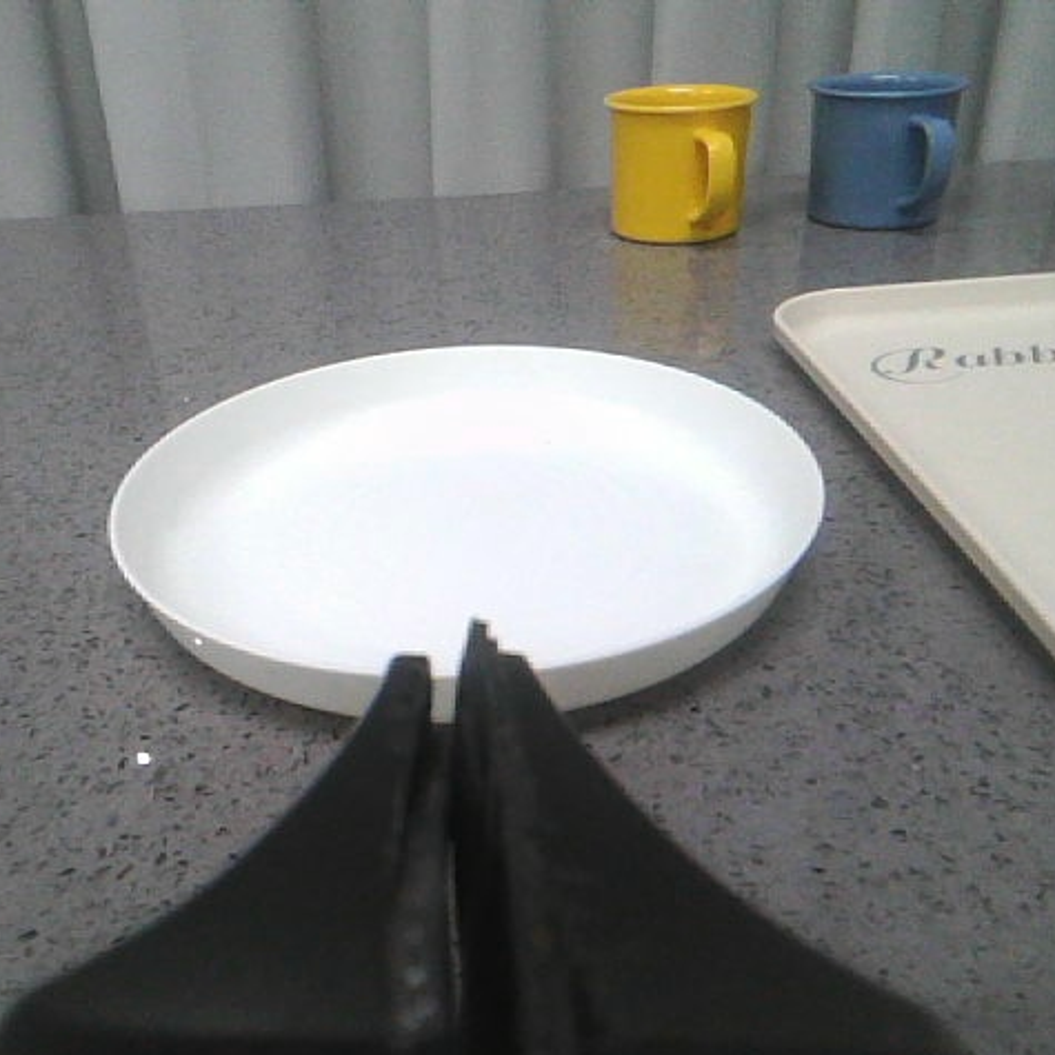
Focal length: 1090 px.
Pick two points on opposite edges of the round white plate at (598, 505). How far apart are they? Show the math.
Actual span ≈ 17.1 cm
Opposite edges: (119, 561), (822, 500)
Span in the image = √((822 - 119)² + (561 - 500)²) = 706 px
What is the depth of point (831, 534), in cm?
29.4
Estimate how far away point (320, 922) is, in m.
0.068
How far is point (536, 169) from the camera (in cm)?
68.4
